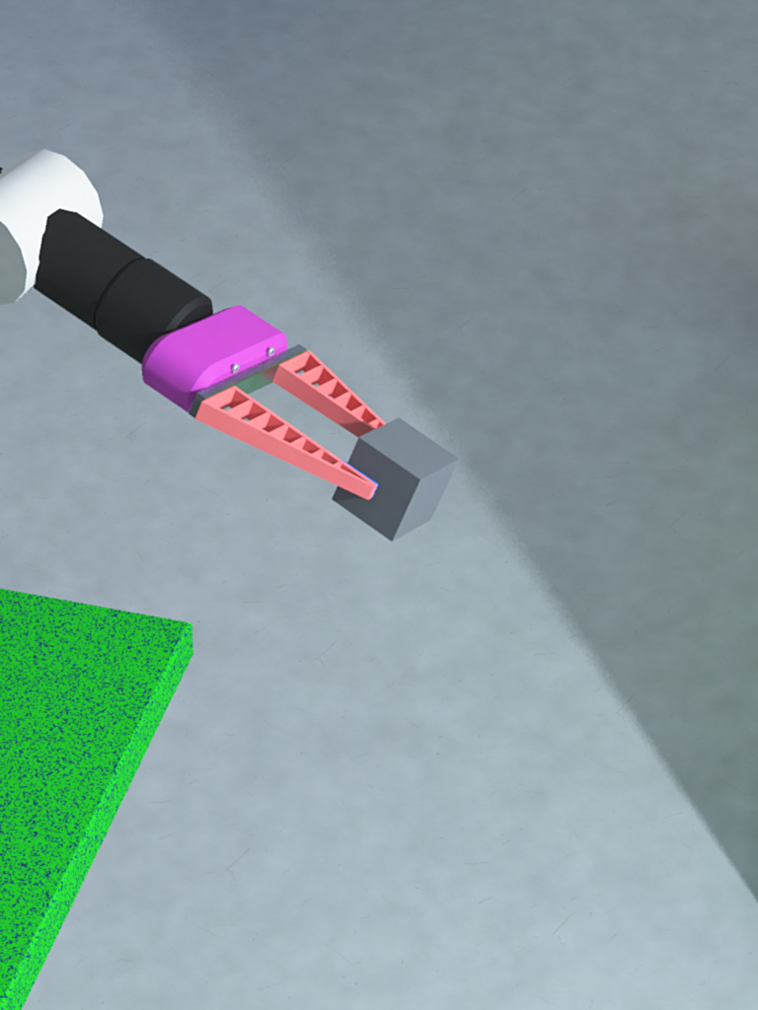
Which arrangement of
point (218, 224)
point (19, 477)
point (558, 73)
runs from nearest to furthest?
point (19, 477)
point (218, 224)
point (558, 73)

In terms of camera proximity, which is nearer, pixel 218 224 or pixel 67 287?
pixel 67 287

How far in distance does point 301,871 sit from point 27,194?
1.519 m

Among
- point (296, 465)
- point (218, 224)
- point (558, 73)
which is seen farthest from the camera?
point (558, 73)

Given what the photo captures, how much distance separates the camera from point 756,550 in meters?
3.256

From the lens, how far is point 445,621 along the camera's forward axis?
10.316 ft

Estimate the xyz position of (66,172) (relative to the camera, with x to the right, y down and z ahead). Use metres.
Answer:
(-0.164, -0.175, 1.429)

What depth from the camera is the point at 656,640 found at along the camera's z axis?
3123mm

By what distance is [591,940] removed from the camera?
9.029 ft

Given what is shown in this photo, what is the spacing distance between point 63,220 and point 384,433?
208 millimetres

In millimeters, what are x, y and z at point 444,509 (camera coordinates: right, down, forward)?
(80, 5, 3312)

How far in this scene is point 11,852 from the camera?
5.162 ft

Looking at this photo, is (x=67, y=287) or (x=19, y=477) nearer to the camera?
(x=67, y=287)

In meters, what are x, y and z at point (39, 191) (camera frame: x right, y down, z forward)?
(-0.176, -0.163, 1.413)

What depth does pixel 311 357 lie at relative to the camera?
4.675 ft

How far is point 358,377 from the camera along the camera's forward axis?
3.532 metres

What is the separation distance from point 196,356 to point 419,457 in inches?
4.83

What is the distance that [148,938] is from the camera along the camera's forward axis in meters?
2.747

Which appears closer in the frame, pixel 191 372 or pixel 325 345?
pixel 191 372

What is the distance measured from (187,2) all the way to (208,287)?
83.4 cm

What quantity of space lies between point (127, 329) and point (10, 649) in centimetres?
38.8

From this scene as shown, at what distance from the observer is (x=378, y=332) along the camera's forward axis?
3.613 meters

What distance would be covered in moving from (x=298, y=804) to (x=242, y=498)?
0.540 metres
